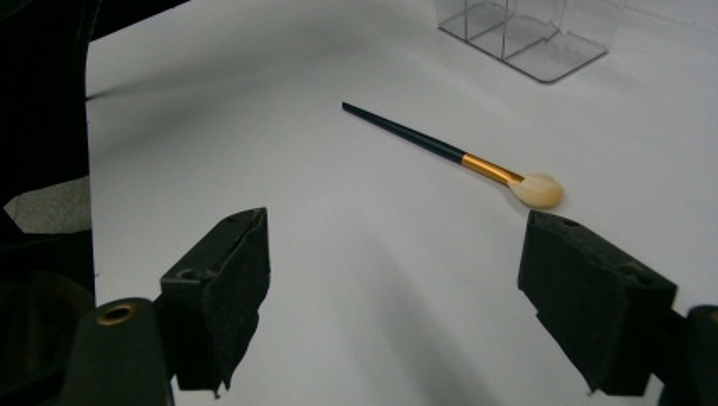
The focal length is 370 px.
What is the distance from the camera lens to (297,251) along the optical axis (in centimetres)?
20.7

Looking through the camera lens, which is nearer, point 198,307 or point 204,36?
point 198,307

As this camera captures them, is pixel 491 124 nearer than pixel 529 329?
No

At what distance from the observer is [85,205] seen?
130.4 centimetres

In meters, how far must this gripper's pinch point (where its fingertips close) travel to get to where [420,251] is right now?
0.083

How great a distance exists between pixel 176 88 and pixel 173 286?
0.352 metres

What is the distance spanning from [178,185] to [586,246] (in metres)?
0.262

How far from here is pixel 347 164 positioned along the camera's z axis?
9.50 inches

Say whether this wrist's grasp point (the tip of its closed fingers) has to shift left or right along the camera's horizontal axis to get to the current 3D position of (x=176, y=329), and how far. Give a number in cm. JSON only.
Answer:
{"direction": "left", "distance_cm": 4.2}

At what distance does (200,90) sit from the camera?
34.6cm

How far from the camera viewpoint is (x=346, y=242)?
20.4cm

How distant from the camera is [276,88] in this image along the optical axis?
319mm

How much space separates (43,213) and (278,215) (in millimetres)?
1552

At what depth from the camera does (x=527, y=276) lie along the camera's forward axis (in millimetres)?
98

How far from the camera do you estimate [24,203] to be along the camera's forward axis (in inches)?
54.61

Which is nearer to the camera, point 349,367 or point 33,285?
point 349,367

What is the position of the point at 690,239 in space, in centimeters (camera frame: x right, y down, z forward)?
(14.8, 1.6, 16.3)

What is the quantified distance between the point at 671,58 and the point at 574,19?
65 millimetres

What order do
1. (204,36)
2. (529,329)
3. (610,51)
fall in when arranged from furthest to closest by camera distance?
1. (204,36)
2. (610,51)
3. (529,329)

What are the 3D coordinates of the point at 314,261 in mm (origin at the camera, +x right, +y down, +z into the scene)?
(-24, 32, 201)

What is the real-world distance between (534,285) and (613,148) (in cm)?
15.3

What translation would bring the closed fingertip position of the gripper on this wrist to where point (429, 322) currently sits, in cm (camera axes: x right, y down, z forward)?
(2.3, 4.8, 5.4)

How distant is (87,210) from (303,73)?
52.28 inches

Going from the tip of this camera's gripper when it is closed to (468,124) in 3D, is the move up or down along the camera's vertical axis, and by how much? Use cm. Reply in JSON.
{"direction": "up", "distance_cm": 5.8}

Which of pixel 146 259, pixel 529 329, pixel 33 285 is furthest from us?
pixel 33 285

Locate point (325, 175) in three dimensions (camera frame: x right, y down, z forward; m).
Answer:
(-0.021, -0.018, 0.240)

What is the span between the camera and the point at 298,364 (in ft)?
0.550
